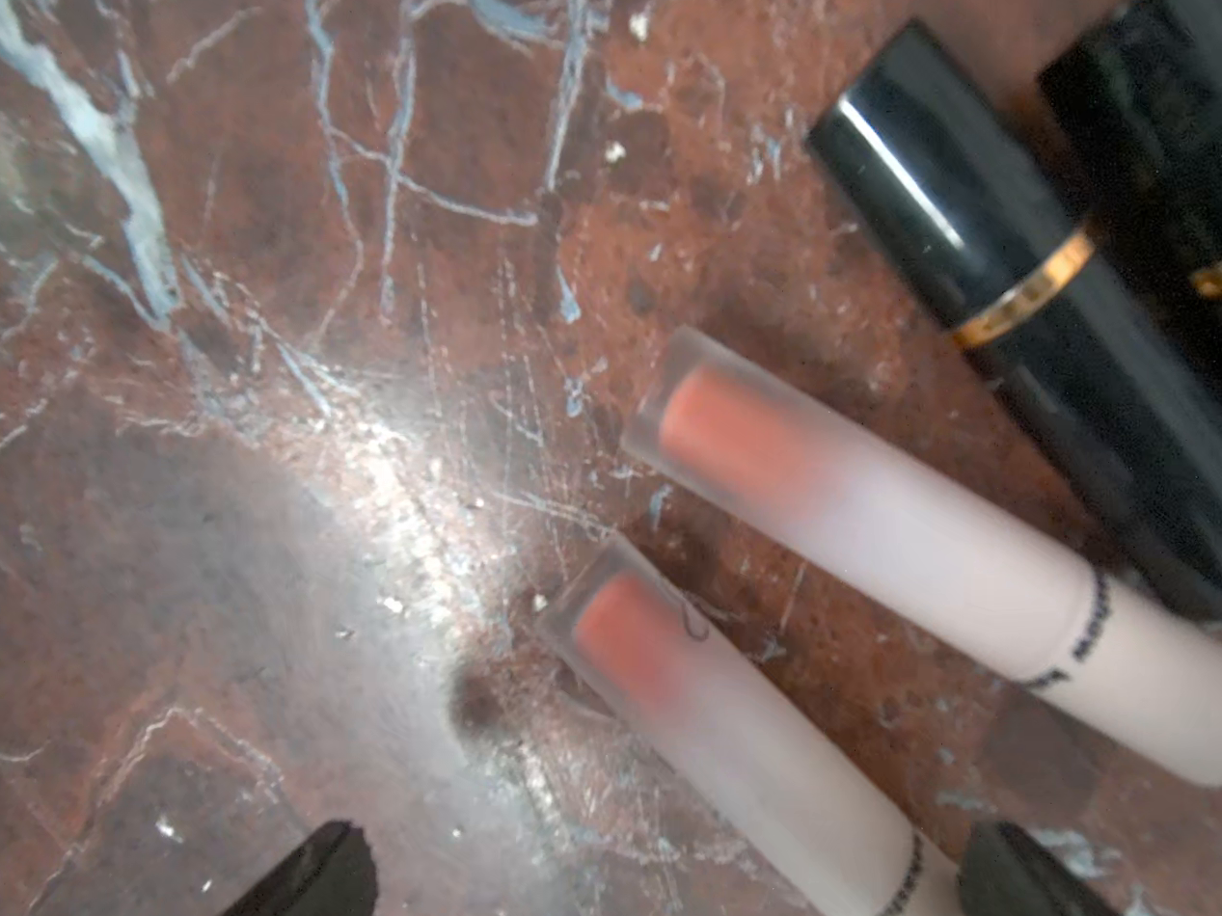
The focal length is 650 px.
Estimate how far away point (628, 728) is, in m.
0.11
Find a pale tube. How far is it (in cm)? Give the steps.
Position in the image: (727, 431)
Endpoints: (922, 627), (994, 506)
Apparent span = √((994 - 922)² + (627 - 506)²) = 141 px
Actual span ≈ 1.8 cm
Depth = focal length · actual span / apparent span = 650 · 1.8 / 141 = 8.3 cm
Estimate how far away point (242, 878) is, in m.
0.13
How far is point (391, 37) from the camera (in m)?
0.09
